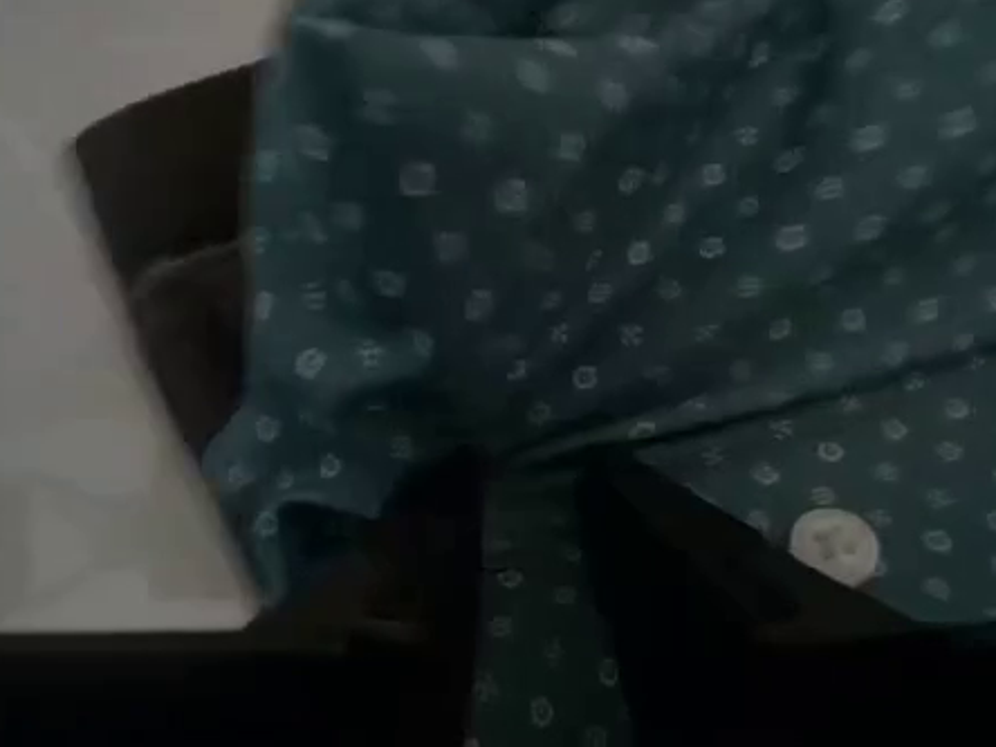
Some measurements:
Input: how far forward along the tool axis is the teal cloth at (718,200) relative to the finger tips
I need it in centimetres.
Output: 1.9 centimetres
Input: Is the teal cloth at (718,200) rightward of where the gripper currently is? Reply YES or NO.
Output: YES
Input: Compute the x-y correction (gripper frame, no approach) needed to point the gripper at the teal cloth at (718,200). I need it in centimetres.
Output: 2.8 centimetres right; 3.8 centimetres up
